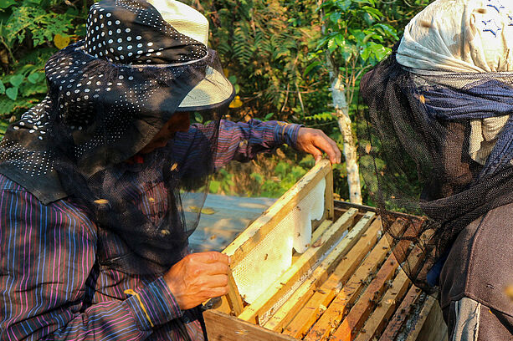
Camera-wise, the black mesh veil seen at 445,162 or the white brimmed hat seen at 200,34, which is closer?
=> The black mesh veil
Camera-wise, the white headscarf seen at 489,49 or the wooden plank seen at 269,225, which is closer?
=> The white headscarf
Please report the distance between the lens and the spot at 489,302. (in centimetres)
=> 77.3 centimetres
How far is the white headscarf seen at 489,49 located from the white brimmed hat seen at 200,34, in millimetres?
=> 528 millimetres
